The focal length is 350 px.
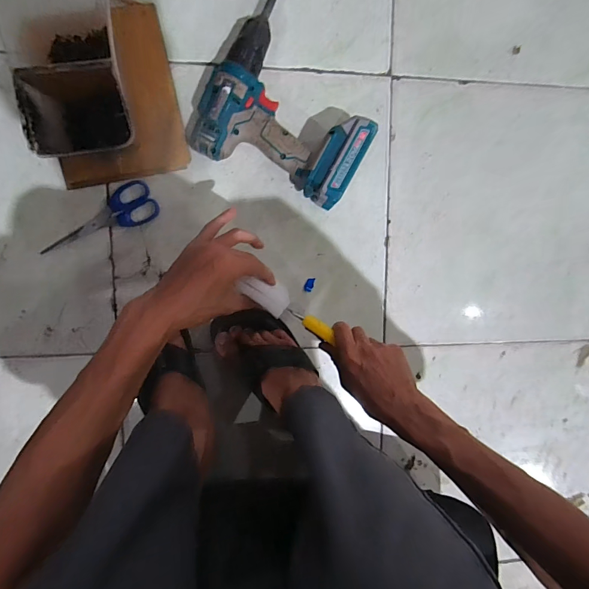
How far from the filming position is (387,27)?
495mm

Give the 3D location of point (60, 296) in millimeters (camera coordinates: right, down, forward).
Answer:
(-328, 3, 488)

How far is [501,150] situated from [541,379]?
1.253 ft

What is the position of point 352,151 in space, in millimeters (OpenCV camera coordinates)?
(73, -179, 438)

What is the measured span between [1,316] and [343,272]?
485mm

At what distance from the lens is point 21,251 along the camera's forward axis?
1.556 ft

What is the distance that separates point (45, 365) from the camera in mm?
495

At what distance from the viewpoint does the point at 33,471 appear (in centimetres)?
27.0

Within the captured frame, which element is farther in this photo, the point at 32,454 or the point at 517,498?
the point at 517,498

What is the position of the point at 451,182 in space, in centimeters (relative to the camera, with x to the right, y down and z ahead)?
(23.7, -16.9, 52.5)

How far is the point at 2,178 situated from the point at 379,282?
547 mm

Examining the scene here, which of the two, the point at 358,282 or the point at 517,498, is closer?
the point at 517,498

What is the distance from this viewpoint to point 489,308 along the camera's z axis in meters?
0.57

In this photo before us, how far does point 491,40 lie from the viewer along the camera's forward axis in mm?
519

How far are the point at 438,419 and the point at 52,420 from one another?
1.202ft

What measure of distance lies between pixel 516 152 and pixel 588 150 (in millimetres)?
126

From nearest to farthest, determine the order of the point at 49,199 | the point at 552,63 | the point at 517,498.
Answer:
the point at 517,498
the point at 49,199
the point at 552,63

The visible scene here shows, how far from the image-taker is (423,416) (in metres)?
0.37

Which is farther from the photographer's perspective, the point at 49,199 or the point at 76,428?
the point at 49,199

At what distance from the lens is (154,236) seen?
0.49 metres

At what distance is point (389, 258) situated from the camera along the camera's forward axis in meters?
0.54

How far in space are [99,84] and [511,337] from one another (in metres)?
0.70

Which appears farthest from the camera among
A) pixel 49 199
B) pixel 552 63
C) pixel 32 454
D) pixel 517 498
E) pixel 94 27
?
pixel 552 63
